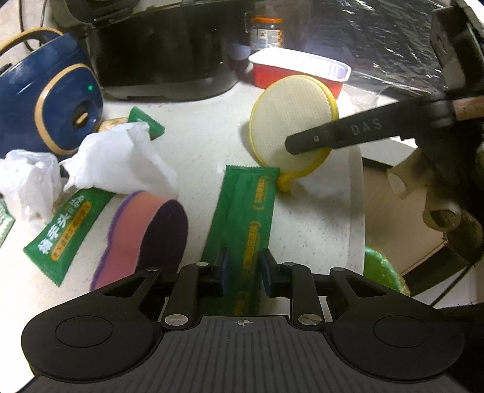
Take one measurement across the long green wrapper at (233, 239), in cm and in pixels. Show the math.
Physical size ≈ 5.0 cm
Edges: (207, 236), (268, 245)
Size in the image = √((268 − 207)² + (245 − 236)²) = 62 px
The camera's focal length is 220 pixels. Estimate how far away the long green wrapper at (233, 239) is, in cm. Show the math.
Depth = focal length × physical size ÷ size in the image = 220 × 5.0 ÷ 62 = 17.7 cm
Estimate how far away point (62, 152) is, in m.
0.206
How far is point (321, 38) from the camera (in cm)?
30.6
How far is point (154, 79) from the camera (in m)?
0.287
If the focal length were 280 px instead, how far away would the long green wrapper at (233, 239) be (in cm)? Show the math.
Depth = focal length × physical size ÷ size in the image = 280 × 5.0 ÷ 62 = 22.6 cm
